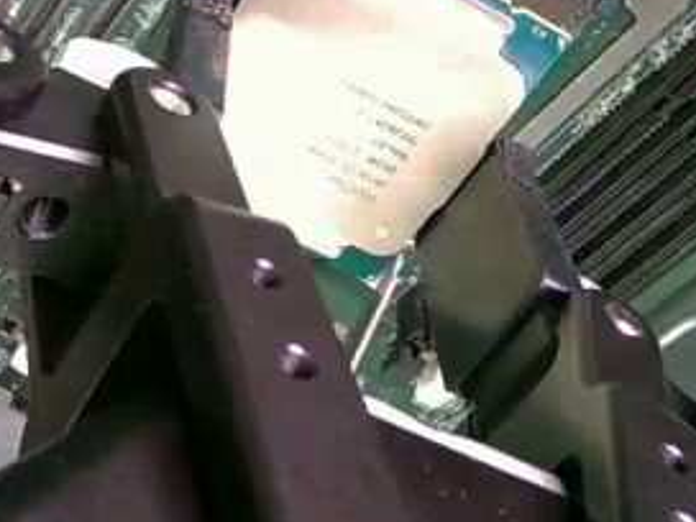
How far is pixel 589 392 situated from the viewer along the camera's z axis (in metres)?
0.110

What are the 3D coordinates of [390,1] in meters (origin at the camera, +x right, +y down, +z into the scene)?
(0.006, -0.036, 0.140)

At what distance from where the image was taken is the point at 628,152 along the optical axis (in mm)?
210

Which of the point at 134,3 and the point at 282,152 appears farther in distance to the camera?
the point at 134,3

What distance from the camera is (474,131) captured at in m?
0.152

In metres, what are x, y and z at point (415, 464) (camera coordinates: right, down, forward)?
(0.006, 0.017, 0.089)

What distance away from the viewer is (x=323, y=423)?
0.076m

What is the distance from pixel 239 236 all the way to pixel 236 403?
0.020m

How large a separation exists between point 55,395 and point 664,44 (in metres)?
0.142

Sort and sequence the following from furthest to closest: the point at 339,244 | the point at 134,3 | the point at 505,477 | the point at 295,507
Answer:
the point at 134,3
the point at 339,244
the point at 505,477
the point at 295,507

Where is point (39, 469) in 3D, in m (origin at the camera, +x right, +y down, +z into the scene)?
(-0.021, 0.014, 0.070)

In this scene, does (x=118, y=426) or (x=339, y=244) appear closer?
(x=118, y=426)

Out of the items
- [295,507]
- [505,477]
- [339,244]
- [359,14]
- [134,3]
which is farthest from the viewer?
[134,3]

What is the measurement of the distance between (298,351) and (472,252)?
0.071m

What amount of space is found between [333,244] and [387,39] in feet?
0.120

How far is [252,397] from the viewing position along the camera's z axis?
2.91 inches

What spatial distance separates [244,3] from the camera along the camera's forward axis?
0.137m

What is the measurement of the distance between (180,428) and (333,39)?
0.256 ft

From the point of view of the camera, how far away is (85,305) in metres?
0.111

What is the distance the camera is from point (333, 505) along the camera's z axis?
70mm

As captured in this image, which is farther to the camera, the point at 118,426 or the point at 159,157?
the point at 159,157

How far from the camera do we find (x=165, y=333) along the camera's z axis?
88 millimetres

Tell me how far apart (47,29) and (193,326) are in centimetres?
12.9
